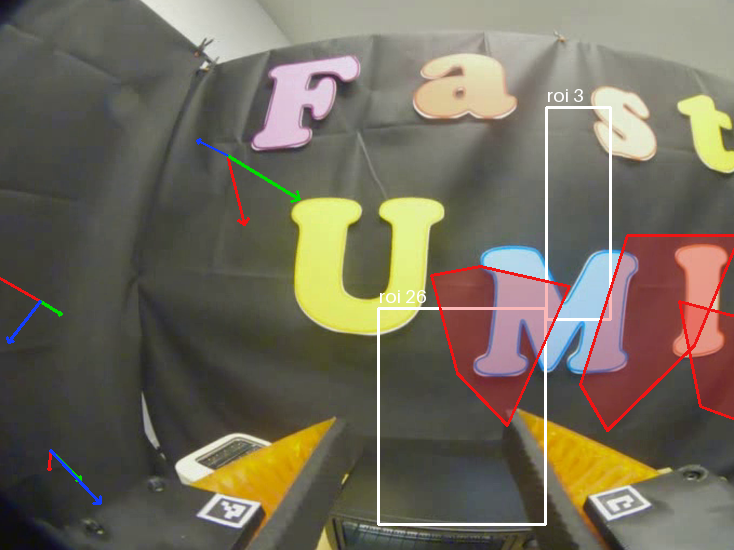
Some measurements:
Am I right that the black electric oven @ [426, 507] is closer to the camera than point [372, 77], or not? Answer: yes
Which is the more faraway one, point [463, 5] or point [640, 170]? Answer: Probably point [463, 5].
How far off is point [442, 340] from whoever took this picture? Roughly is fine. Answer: 70 cm from the camera.
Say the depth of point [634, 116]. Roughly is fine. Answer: Maybe 58 cm.
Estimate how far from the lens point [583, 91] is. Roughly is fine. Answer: Around 62 cm.
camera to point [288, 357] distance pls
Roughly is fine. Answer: Somewhere near 78 cm.
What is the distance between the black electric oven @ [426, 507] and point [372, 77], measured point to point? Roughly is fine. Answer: Approximately 106 cm.
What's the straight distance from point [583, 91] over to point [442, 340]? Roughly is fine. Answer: Approximately 78 cm.
